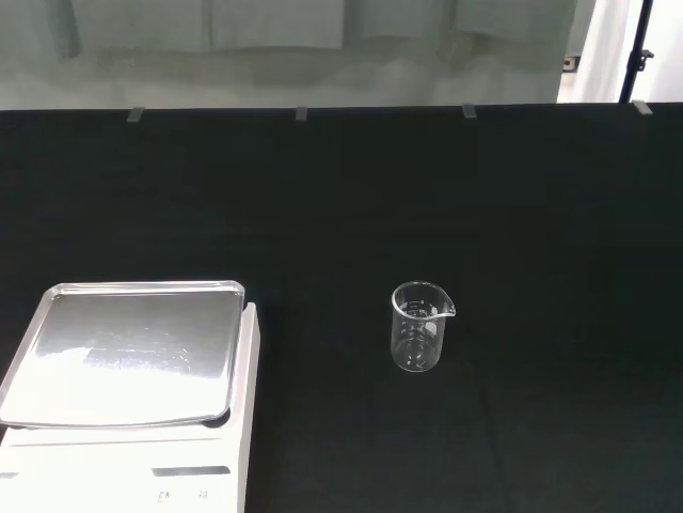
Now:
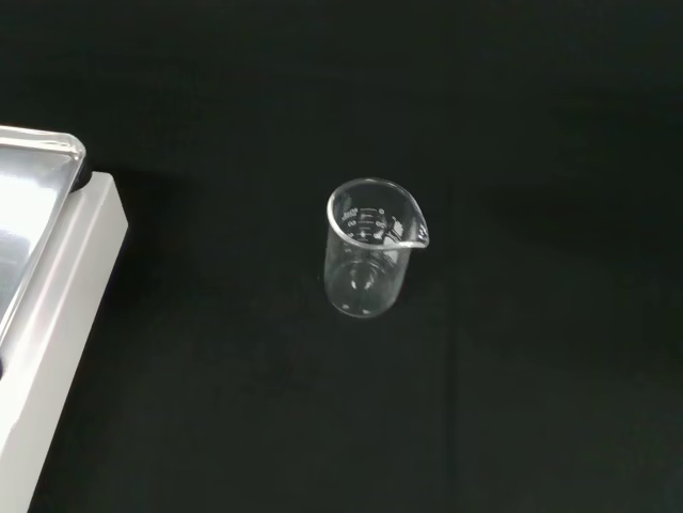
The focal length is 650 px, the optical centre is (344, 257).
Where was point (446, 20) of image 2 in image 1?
[434, 183]
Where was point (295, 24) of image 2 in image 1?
[334, 199]
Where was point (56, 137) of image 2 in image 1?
[225, 283]
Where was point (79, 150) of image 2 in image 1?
[239, 288]
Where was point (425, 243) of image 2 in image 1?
[454, 313]
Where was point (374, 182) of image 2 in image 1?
[417, 283]
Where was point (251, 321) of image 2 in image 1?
[350, 383]
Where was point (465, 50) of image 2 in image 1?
[451, 200]
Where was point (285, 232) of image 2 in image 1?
[359, 328]
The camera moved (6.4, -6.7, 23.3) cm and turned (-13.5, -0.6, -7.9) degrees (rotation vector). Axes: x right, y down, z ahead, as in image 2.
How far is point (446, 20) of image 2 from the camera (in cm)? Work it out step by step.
Match in image 1: (434, 183)
Lens distortion: small
Corrected for the turn = (434, 183) rotated by (13.5, 0.6, 7.9) degrees = (467, 35)
Parallax in x = 467 − 446 = 21 px
Pixels from centre = 467 − 344 = 123 px
Depth = (focal length × move right − pixels from centre × move ahead) / parallax = (650 × 6.4 − 123 × 23.3) / 21 = (4160 − 2865.9) / 21 = 1294.1 / 21 = 61.6 cm
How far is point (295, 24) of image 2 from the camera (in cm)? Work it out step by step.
Match in image 1: (334, 199)
Lens distortion: small
Corrected for the turn = (334, 199) rotated by (13.5, 0.6, 7.9) degrees = (360, 38)
Parallax in x = 360 − 295 = 65 px
Pixels from centre = 360 − 344 = 16 px
Depth = (focal length × move right − pixels from centre × move ahead) / parallax = (650 × 6.4 − 16 × 23.3) / 65 = (4160 − 372.8) / 65 = 3787.2 / 65 = 58.3 cm
